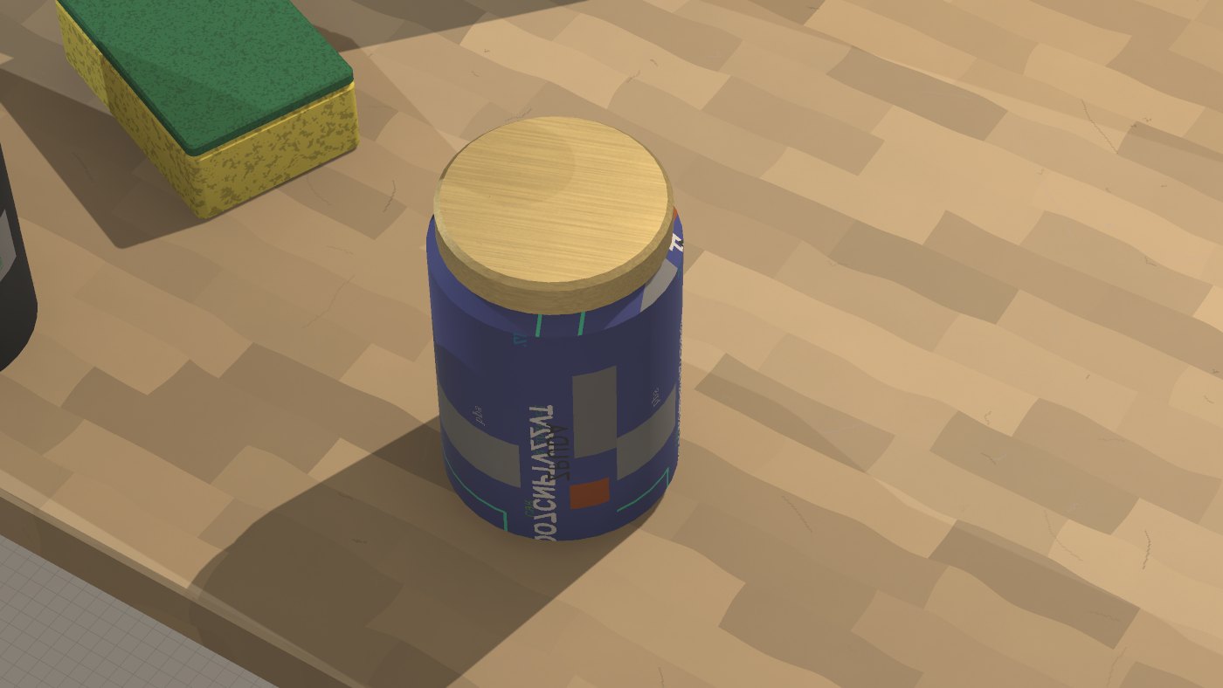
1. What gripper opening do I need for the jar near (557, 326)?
8.0 cm
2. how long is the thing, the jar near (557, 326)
14.7 cm
